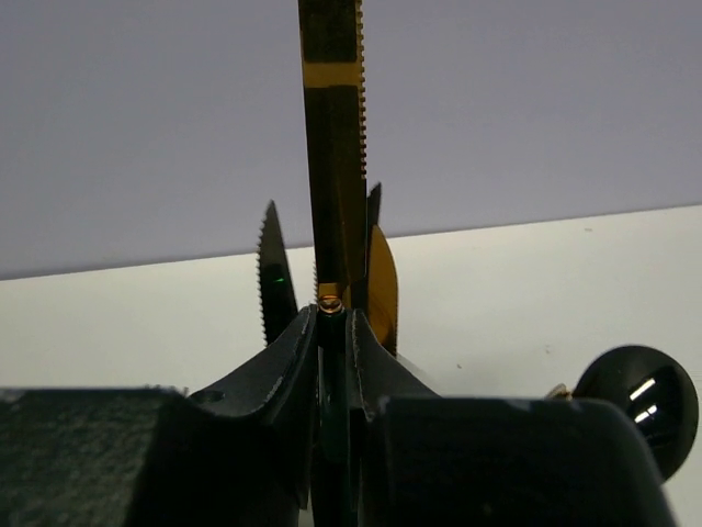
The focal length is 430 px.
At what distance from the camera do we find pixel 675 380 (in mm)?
147

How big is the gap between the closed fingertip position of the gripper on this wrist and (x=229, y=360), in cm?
21.6

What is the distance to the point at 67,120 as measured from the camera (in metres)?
0.280

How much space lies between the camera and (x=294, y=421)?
9.0 centimetres

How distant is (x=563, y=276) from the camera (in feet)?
1.373

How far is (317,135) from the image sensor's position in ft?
0.360

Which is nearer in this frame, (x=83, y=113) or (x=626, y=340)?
(x=83, y=113)

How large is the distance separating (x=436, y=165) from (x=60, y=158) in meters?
0.290

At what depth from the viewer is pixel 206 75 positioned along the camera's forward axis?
0.907 feet

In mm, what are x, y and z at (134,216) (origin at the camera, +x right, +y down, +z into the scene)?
(-177, -41, 352)

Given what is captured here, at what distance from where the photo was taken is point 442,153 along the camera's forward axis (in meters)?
0.366

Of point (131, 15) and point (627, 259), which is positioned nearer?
point (131, 15)

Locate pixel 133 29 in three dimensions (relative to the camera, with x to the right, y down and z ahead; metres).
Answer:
(-0.126, -0.138, 0.248)

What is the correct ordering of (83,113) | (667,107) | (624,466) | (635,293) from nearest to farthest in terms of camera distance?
(624,466) < (83,113) < (667,107) < (635,293)

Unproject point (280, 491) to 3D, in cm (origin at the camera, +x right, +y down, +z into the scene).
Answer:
(-1.2, 4.0, 7.6)

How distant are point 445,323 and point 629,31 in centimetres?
26.1

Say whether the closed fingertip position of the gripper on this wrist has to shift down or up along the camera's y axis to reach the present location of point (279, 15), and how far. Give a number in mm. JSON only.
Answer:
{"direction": "up", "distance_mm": 169}

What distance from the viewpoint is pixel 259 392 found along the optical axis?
77 millimetres

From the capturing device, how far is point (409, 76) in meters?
0.305

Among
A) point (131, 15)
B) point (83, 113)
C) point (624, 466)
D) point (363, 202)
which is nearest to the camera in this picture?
point (624, 466)

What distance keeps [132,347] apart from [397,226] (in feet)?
0.849

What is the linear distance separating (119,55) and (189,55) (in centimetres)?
4.1

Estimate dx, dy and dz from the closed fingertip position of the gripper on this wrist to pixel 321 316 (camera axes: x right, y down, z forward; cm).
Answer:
(-0.2, -0.2, -1.8)

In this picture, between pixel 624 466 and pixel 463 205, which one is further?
pixel 463 205

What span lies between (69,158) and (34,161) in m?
0.023

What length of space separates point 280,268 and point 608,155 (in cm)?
37.9

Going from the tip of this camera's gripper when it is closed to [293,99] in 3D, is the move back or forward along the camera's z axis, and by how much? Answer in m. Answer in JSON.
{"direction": "forward", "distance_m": 0.152}
